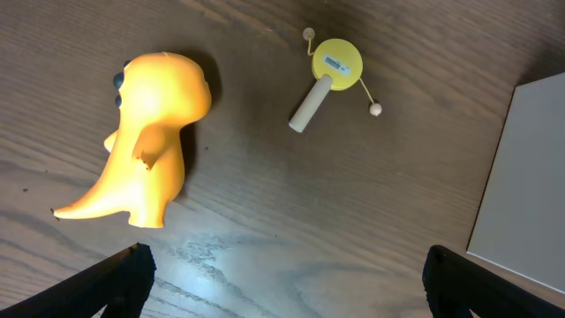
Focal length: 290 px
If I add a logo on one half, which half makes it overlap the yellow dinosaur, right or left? Left
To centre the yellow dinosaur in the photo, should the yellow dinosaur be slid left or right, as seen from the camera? Right
